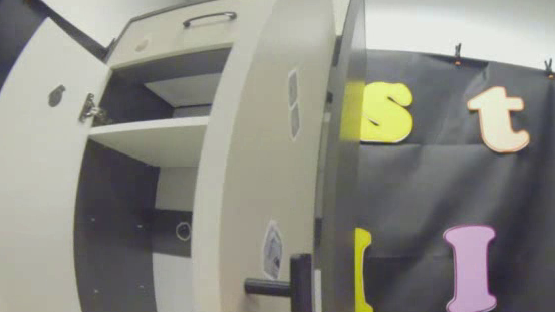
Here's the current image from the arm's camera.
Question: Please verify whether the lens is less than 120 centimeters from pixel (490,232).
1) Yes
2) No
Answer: 1

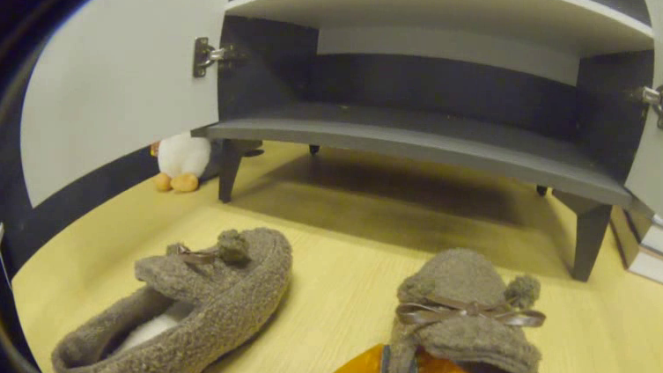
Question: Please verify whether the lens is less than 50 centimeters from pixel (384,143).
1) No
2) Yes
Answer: 2

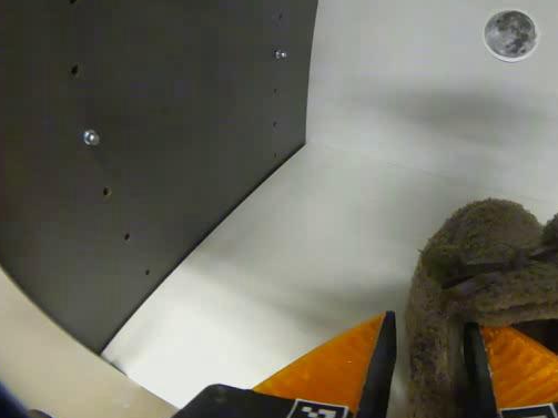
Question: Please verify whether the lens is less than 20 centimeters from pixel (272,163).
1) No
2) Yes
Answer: 1

